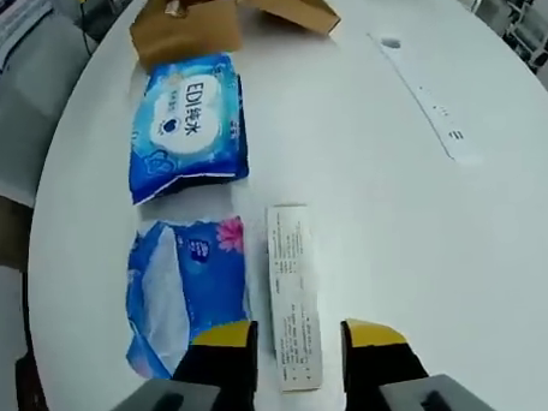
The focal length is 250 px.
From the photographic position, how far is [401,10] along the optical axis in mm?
423

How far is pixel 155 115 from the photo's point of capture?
23.6 cm

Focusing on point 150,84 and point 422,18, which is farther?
point 422,18

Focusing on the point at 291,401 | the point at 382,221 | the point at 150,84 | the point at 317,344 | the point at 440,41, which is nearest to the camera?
the point at 317,344

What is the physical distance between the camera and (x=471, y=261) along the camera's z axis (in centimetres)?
19.8

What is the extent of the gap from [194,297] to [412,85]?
372 millimetres

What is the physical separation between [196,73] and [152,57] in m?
0.12

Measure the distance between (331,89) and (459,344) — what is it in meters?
0.33

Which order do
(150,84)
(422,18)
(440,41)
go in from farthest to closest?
(422,18)
(440,41)
(150,84)

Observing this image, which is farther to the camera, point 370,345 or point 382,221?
point 382,221

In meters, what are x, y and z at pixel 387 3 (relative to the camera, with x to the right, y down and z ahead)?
(0.268, -0.519, 0.437)

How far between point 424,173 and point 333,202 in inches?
4.46

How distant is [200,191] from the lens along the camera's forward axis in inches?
9.59

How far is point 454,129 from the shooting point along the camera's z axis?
0.869 feet

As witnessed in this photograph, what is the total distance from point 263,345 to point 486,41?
2.828ft

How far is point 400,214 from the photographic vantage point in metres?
0.22

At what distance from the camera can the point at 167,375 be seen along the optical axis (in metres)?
0.13

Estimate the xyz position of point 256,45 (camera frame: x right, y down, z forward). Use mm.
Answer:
(-33, -252, 341)

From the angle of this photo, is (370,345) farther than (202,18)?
No

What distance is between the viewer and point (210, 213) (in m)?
0.23

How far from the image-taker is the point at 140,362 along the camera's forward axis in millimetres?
132

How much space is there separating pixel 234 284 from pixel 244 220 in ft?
0.25

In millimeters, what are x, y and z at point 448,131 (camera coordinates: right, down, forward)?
(225, -99, 263)
